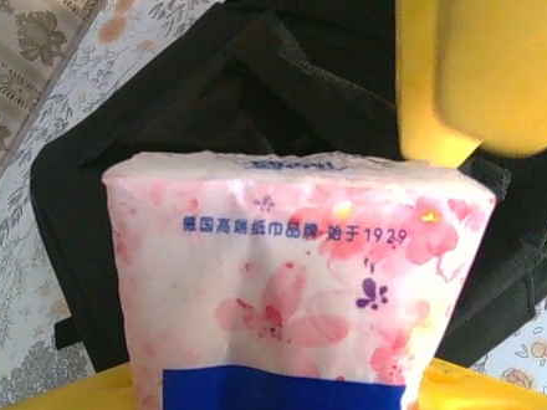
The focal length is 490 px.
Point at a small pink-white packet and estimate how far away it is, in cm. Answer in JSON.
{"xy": [292, 285], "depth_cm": 6.1}
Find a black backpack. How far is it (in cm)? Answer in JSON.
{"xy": [284, 71], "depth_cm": 28.1}
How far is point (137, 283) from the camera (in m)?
0.063
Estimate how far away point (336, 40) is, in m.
0.330
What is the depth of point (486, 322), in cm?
25.5
